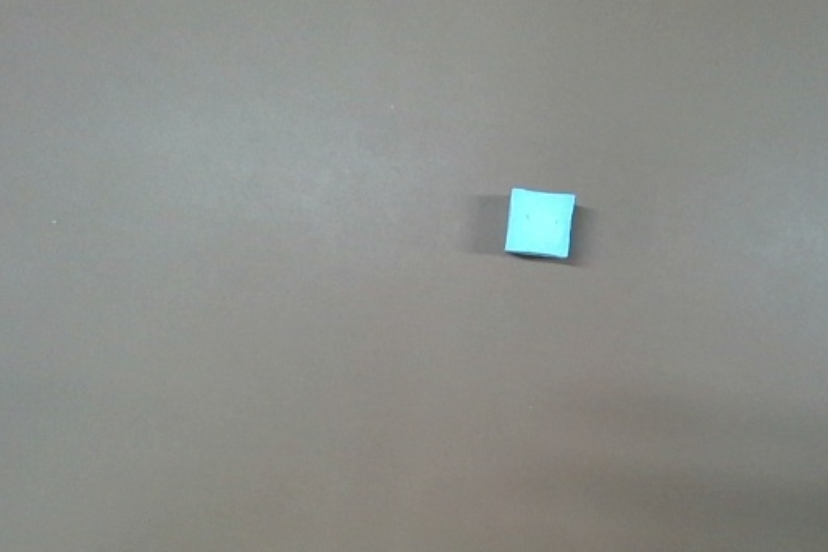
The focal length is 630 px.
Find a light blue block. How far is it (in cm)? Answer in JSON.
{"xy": [539, 215], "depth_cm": 60.0}
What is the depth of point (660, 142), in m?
0.641
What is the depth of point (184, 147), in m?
0.653
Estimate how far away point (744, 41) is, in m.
0.623
